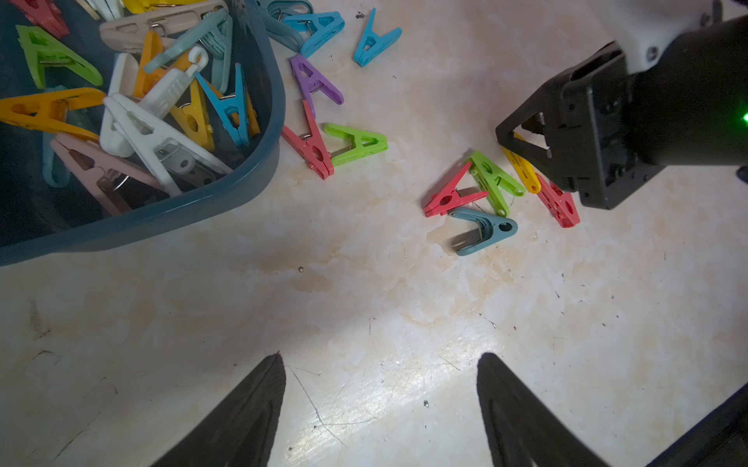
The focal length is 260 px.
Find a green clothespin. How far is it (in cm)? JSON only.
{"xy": [492, 179], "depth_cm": 21.9}
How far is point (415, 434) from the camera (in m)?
0.180
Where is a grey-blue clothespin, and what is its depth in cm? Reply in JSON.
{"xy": [497, 227], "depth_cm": 20.6}
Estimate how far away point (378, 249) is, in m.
0.196
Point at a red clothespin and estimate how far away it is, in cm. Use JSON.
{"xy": [310, 148], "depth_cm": 18.4}
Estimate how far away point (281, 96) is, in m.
0.130
